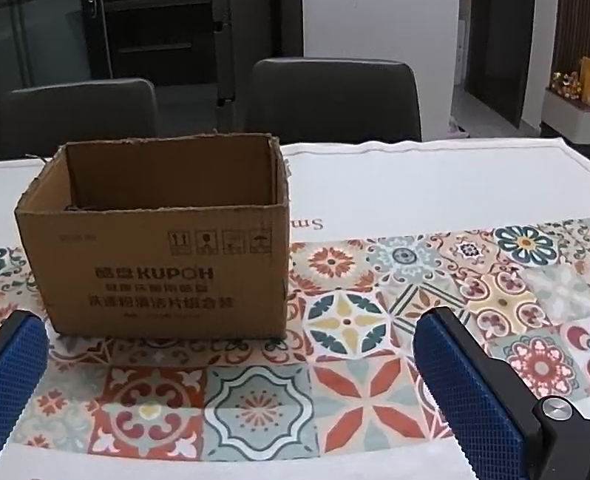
camera range gap pixel 392,158 over the tiled runner seen at 370,384:
37.9 centimetres.
the cardboard box seen at 160,240/pixel 30,80 closer to camera:
The cardboard box seen at 160,240.
depth of pixel 549,248:
55.4 centimetres.
